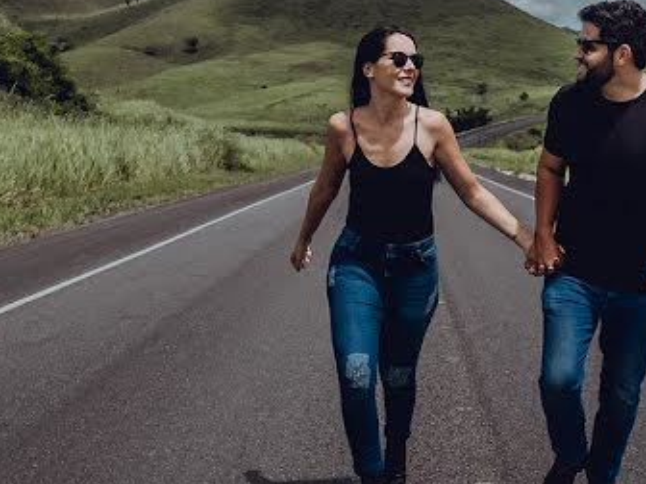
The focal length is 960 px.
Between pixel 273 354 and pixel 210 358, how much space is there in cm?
49

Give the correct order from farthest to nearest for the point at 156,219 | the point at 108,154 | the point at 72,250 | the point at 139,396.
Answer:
the point at 108,154, the point at 156,219, the point at 72,250, the point at 139,396

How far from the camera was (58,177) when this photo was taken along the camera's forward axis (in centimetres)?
2333

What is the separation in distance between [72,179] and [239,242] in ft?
32.8

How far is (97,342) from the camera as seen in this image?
805cm

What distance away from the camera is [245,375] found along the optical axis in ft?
22.6

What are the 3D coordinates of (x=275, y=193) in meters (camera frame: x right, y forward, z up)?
(-1.33, 28.25, 1.44)

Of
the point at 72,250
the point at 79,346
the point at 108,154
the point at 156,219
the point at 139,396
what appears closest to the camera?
the point at 139,396

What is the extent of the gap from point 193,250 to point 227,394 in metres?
8.09

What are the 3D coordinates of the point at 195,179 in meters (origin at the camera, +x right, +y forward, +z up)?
(-4.14, 31.85, 2.05)

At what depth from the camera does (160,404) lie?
6184 mm

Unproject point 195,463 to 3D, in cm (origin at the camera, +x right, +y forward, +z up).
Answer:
(-66, 506, -116)

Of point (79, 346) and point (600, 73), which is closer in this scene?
point (600, 73)

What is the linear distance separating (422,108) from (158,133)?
34.4m

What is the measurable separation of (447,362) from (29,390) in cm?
298

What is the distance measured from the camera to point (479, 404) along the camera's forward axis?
6065 millimetres

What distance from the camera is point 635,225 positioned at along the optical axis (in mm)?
3879

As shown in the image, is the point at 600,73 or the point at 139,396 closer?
the point at 600,73

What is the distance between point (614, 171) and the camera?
12.6ft

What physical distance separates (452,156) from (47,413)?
331cm

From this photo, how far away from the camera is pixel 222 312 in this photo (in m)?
9.37

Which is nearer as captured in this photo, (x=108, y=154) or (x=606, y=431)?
(x=606, y=431)

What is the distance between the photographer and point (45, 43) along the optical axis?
1484 inches
